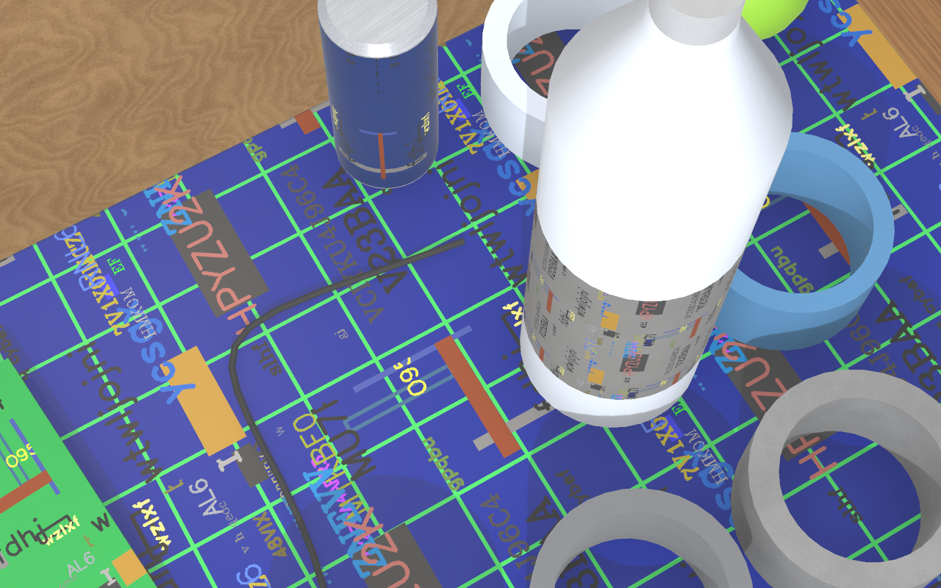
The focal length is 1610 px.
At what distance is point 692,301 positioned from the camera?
2.101 ft

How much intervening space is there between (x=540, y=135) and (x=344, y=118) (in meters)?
0.10

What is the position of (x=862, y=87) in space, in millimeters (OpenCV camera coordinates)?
(207, -109, 849)

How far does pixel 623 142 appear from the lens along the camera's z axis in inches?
21.54

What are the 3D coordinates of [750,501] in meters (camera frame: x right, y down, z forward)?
(0.124, 0.092, 0.713)

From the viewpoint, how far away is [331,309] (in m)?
0.79

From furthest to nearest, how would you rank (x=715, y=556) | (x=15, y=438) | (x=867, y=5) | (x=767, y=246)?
(x=867, y=5), (x=767, y=246), (x=15, y=438), (x=715, y=556)

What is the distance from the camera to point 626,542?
0.75m

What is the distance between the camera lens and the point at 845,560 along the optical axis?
699 mm

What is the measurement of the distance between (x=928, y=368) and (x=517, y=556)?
223 mm

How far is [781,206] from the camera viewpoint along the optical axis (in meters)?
0.82

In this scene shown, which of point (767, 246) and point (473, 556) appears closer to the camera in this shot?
point (473, 556)

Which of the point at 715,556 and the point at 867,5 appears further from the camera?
the point at 867,5

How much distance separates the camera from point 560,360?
0.72m

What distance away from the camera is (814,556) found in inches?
27.55

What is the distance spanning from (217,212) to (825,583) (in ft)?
1.14

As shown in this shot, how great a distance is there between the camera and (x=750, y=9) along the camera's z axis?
0.81 m

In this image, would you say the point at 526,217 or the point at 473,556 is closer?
the point at 473,556

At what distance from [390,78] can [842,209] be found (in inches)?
9.51

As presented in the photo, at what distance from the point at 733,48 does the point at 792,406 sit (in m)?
0.25

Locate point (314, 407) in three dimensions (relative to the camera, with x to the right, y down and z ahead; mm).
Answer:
(-75, 55, 774)

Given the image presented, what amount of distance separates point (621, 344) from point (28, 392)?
0.29m

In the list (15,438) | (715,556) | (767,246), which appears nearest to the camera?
(715,556)
